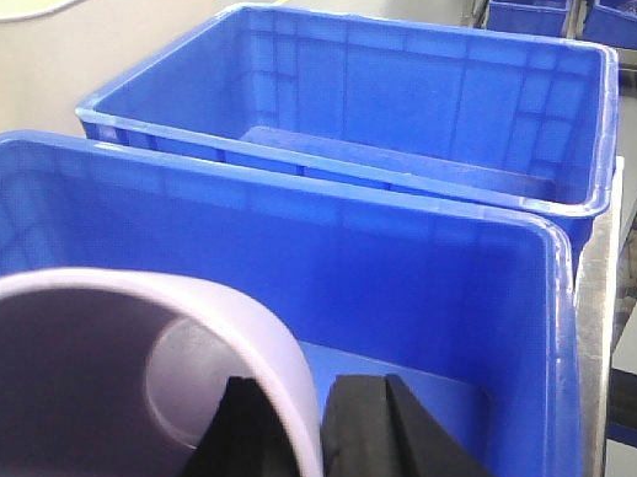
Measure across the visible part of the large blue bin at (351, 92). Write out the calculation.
True size: about 41.5 cm
Endpoints: (166, 48), (614, 156)
Size in the image = sqrt((614 - 166)^2 + (156 - 48)^2) = 461 px
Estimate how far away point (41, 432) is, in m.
0.143
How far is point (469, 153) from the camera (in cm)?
70.5
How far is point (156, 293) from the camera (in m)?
0.099
